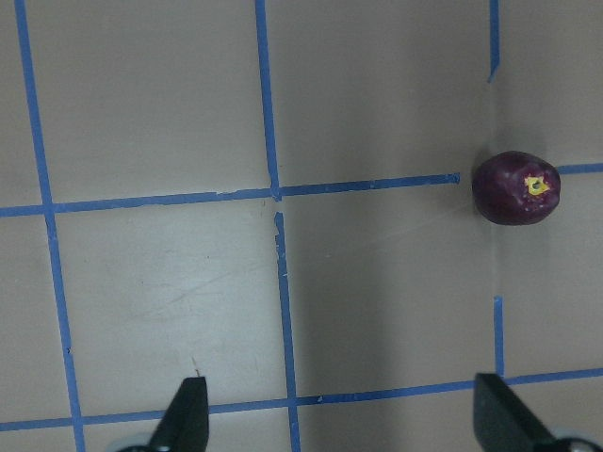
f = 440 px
the spot at pixel x=80, y=199 camera distance: 45.8 cm
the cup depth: not in the image
estimated depth of the spot at pixel x=110, y=372: 48.2 cm
